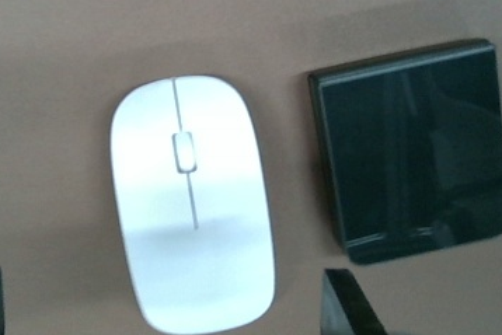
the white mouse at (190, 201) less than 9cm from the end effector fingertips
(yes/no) Yes
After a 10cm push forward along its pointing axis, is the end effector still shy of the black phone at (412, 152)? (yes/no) No
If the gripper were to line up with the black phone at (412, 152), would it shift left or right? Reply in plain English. Should be right.
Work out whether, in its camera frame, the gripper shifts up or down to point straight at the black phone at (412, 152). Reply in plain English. Nudge it up.
